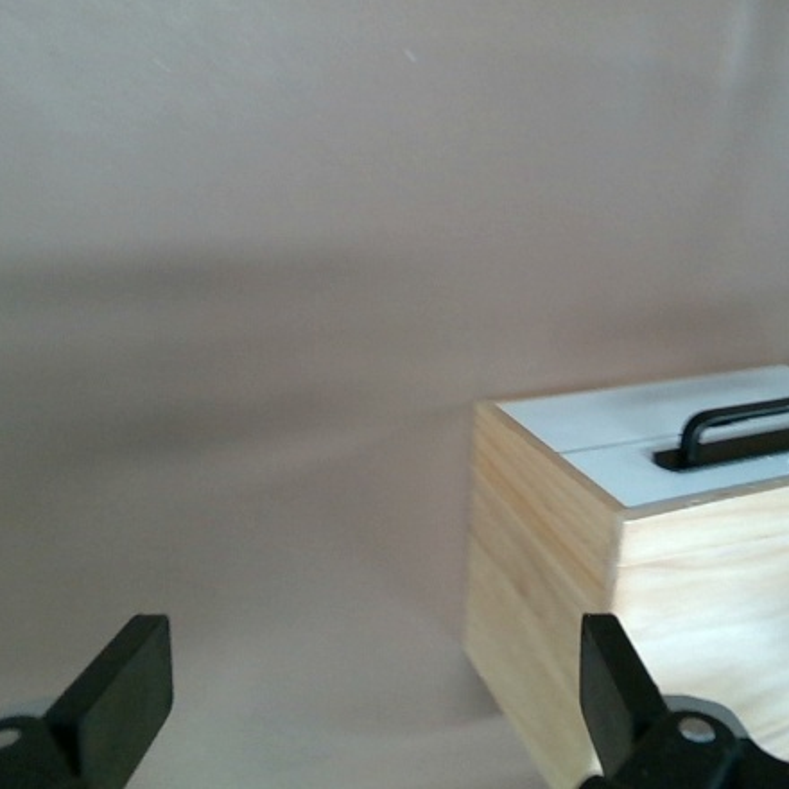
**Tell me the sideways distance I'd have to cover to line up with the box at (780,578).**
258 mm right.

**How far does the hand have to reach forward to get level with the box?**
305 mm.

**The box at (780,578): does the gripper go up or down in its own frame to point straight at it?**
Down.

